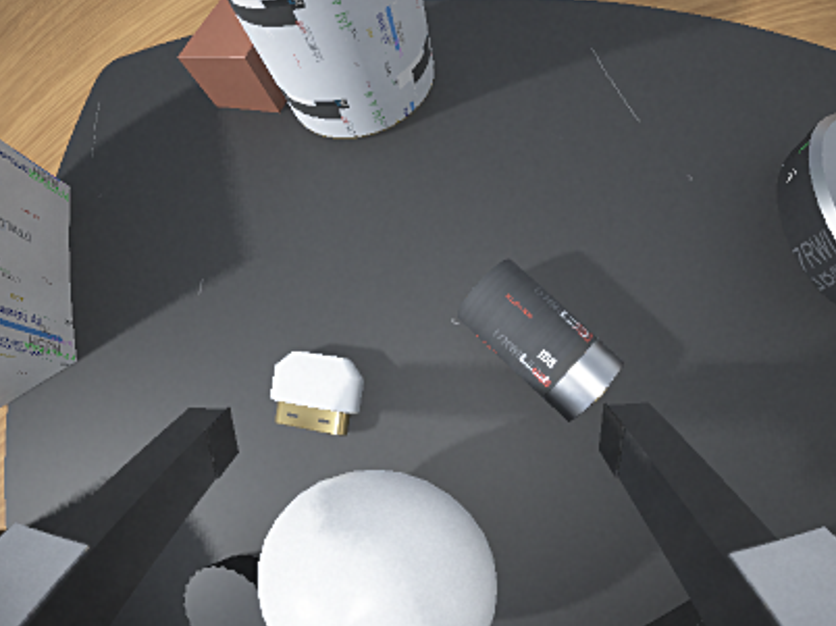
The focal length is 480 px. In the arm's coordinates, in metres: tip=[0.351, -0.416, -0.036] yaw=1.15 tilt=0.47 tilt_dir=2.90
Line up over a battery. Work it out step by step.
Battery: pixel (539, 340)
Where the gripper would land: (429, 432)
Gap right in the picture ≈ 0.036 m
Gap up in the picture ≈ 0.026 m
Picture right, in the arm's axes = (cos(yaw), sin(yaw)) = (cos(1.15), sin(1.15)) = (0.408, 0.913)
Picture up, in the arm's axes = (-sin(yaw), cos(yaw)) = (-0.913, 0.408)
Move = gap right × picture right + gap up × picture up = 0.036 × (0.408, 0.913) + 0.026 × (-0.913, 0.408) = (-0.009, 0.043) m
Goal = tip + move = (0.351, -0.416) + (-0.009, 0.043) = (0.342, -0.373) m
Length of the move = √((-0.009)² + 0.043²) = 0.044 m
Lined up before the move (within 0.02 m)? 0.044 ≥ 0.02, so no
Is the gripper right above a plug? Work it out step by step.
Plug: pixel (317, 392)
Where the gripper would land: (429, 432)
Gap right in the picture ≈ -0.037 m
Gap up in the picture ≈ 0.013 m
Picture right, in the arm's axes = (cos(yaw), sin(yaw)) = (cos(1.15), sin(1.15)) = (0.408, 0.913)
Picture up, in the arm's axes = (-sin(yaw), cos(yaw)) = (-0.913, 0.408)
Move = gap right × picture right + gap up × picture up = -0.037 × (0.408, 0.913) + 0.013 × (-0.913, 0.408) = (-0.027, -0.028) m
Goal = tip + move = (0.351, -0.416) + (-0.027, -0.028) = (0.324, -0.444) m
Length of the move = √((-0.027)² + (-0.028)²) = 0.039 m
Lined up (within 0.02 m)? 0.039 ≥ 0.02, so no
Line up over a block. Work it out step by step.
Block: pixel (229, 63)
Where the gripper would land: (429, 432)
Gap right in the picture ≈ -0.080 m
Gap up in the picture ≈ 0.143 m
Picture right, in the arm's axes = (cos(yaw), sin(yaw)) = (cos(1.15), sin(1.15)) = (0.408, 0.913)
Picture up, in the arm's axes = (-sin(yaw), cos(yaw)) = (-0.913, 0.408)
Move = gap right × picture right + gap up × picture up = -0.080 × (0.408, 0.913) + 0.143 × (-0.913, 0.408) = (-0.163, -0.015) m
Goal = tip + move = (0.351, -0.416) + (-0.163, -0.015) = (0.188, -0.431) m
Length of the move = √((-0.163)² + (-0.015)²) = 0.164 m
Lined up before the move (within 0.02 m)? 0.164 ≥ 0.02, so no
